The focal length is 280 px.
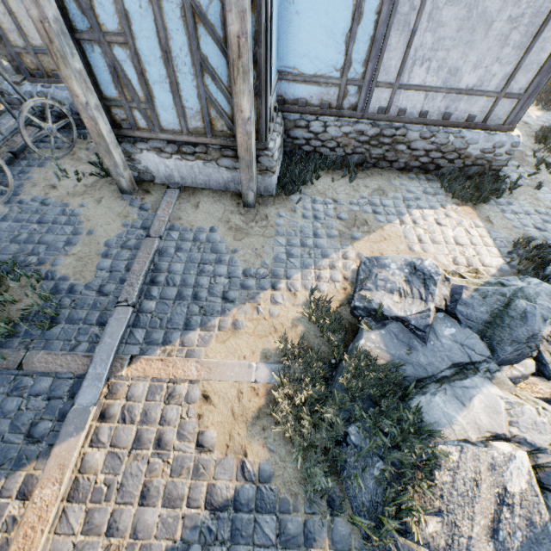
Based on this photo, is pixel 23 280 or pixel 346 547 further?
pixel 23 280

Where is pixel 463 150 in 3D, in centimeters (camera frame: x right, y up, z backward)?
(410, 273, -600)

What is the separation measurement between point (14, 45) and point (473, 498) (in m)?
11.1

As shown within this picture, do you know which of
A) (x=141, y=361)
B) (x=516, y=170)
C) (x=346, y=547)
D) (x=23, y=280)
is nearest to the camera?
(x=346, y=547)

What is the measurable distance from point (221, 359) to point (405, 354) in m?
2.47

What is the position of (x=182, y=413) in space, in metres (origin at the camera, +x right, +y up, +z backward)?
(-1.15, -1.72, -3.43)

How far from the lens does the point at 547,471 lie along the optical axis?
3.02 metres

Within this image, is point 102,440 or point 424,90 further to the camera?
point 424,90

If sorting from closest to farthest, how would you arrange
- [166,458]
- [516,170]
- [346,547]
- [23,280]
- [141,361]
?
[346,547] → [166,458] → [141,361] → [23,280] → [516,170]

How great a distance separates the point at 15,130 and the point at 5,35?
86.8 inches

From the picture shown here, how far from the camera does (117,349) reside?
3836 mm

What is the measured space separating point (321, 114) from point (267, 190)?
6.72ft

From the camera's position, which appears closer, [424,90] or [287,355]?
[287,355]

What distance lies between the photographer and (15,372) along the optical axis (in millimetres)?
3658

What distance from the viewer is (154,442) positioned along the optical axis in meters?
3.24

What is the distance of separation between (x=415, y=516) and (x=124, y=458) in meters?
3.11

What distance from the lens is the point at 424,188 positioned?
6.20 m

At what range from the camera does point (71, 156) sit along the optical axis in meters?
6.56

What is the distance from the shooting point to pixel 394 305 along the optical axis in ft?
12.7

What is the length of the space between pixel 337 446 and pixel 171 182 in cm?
574

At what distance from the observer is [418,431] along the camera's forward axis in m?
3.00

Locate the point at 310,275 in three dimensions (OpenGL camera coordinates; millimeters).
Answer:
(596, -7, -4707)

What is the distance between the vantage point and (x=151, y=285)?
14.8ft
